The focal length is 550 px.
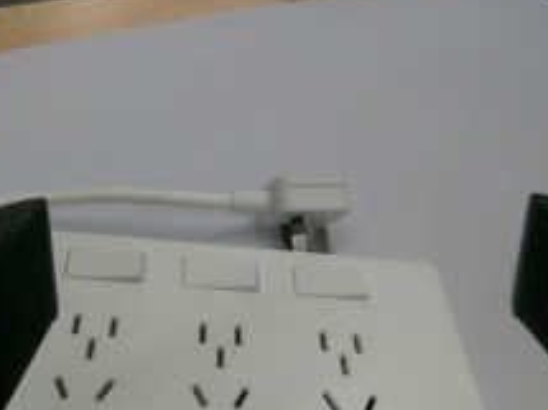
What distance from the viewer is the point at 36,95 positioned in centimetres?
30.4

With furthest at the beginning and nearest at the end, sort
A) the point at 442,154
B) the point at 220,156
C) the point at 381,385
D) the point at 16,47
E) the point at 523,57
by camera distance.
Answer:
the point at 523,57
the point at 16,47
the point at 442,154
the point at 220,156
the point at 381,385

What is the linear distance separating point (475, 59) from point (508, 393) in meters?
0.293

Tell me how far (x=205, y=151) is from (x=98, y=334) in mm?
139

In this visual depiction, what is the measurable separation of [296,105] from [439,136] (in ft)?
0.301

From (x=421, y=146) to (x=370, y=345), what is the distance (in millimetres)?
173

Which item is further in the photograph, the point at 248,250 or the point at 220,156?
the point at 220,156

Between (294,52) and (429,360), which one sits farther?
(294,52)

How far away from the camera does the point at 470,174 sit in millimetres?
334

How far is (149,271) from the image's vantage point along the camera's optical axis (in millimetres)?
207

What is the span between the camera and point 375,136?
0.343 metres

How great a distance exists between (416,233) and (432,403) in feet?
0.359

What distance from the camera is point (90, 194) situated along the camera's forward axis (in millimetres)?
231

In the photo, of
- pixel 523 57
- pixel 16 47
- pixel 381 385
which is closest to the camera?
pixel 381 385

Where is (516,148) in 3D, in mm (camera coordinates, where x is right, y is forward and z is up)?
(153, 365, 36)

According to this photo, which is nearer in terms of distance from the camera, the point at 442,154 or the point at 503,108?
the point at 442,154

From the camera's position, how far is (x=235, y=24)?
41.3cm

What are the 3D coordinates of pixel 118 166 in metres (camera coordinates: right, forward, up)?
(-0.080, 0.277, 0.020)

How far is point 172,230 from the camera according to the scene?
0.256 m

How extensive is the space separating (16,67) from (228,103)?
13.1 cm

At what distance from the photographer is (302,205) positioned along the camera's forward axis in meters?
0.241

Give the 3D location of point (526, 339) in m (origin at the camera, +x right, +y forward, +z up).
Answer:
(0.110, 0.255, -0.059)

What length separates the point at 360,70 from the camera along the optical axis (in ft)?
1.306
